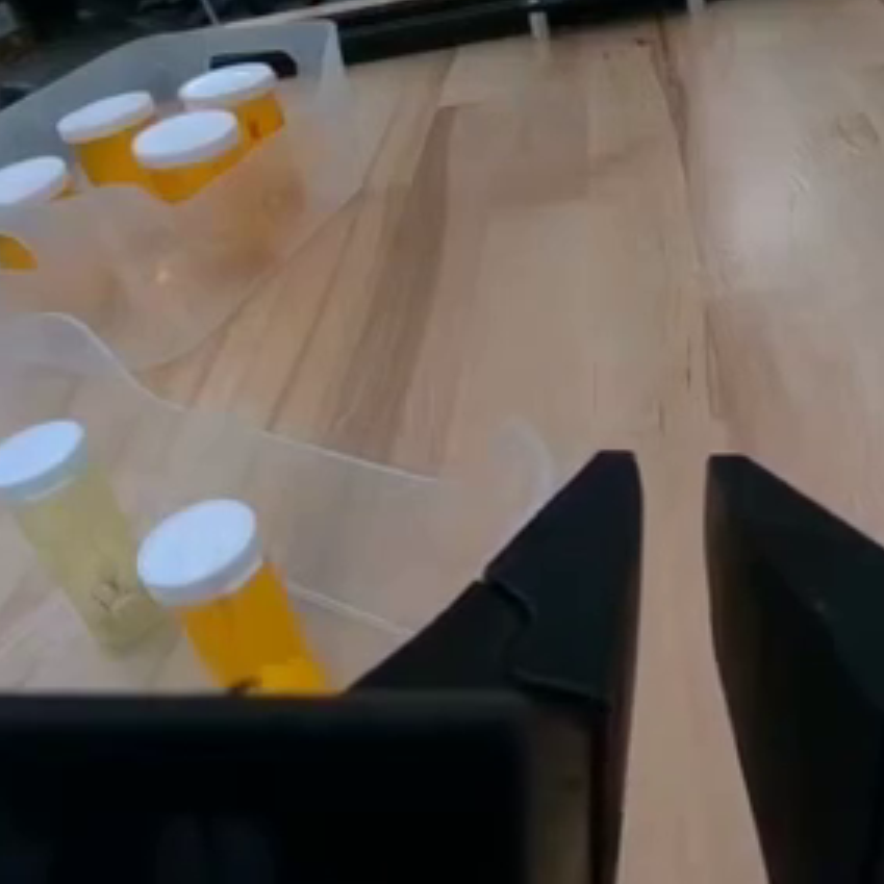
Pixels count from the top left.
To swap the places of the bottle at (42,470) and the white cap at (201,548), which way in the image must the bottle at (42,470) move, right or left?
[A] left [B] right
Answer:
[B] right
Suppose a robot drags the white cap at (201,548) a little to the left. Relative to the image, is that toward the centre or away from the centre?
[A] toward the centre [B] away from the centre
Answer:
[B] away from the centre
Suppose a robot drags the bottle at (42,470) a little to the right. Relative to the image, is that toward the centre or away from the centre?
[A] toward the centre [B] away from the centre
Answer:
[A] toward the centre
